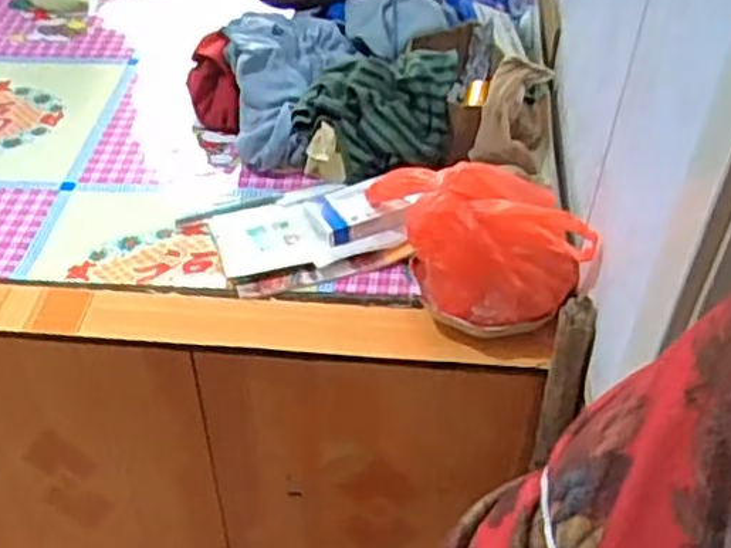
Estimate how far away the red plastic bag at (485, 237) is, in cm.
86.5
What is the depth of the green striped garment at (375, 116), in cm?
104.7
